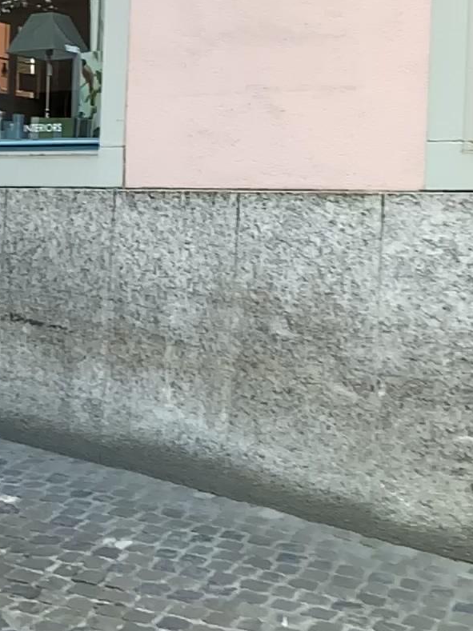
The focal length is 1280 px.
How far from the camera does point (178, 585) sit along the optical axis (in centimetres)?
399

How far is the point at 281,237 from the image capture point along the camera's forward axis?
486 centimetres

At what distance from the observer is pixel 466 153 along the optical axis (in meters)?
4.55

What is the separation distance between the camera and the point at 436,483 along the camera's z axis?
14.9ft

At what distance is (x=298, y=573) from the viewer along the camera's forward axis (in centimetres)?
420

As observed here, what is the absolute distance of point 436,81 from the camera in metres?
4.55

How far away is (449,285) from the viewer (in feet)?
14.9

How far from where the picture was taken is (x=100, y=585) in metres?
3.92

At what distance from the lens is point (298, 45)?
4.86 meters
